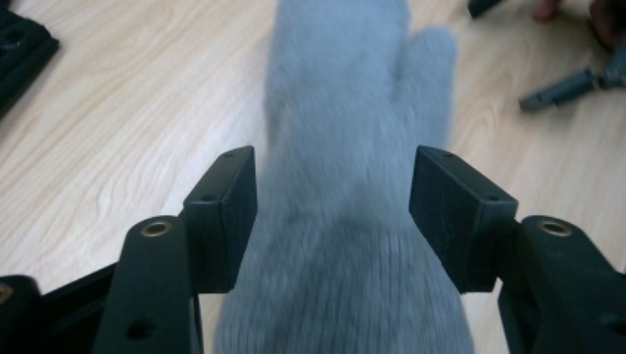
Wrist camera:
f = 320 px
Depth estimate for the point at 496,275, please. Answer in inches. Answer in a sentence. The estimated depth of the point at 496,275 from the camera is 3.2in.
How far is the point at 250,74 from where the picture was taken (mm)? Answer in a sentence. The camera is separated from the point at 250,74 by 228mm.
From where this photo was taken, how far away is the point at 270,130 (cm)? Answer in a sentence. Relative to the camera, the point at 270,130 sits at a depth of 21.0cm.
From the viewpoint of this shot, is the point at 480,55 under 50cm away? Yes.
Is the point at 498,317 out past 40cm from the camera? No.
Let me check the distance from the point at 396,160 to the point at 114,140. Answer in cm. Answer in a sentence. The segment joining the point at 396,160 and the point at 114,140 has a length of 17.9cm.
